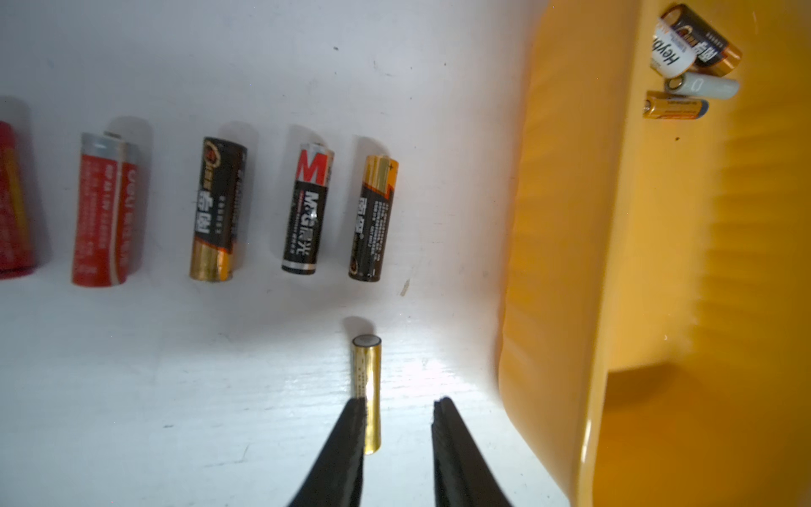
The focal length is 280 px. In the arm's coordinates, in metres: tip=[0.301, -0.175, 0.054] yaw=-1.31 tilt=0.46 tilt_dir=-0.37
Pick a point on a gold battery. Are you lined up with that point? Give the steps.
Gold battery: pixel (366, 386)
Spot straight below the gripper: (382, 365)
Offset right in the image ≈ -0.007 m
Offset up in the image ≈ -0.008 m
Image right, in the arm's axes = (cos(yaw), sin(yaw)) = (cos(-1.31), sin(-1.31)) = (0.258, -0.966)
Image up, in the arm's axes = (-sin(yaw), cos(yaw)) = (0.966, 0.258)
Move = offset right × image right + offset up × image up = -0.007 × (0.258, -0.966) + (-0.008) × (0.966, 0.258) = (-0.010, 0.005) m
New position = tip + move = (0.301, -0.175) + (-0.010, 0.005) = (0.291, -0.170) m
Length of the move = √((-0.010)² + 0.005²) = 0.011 m
Lined up (within 0.02 m)? 0.011 < 0.02, so yes
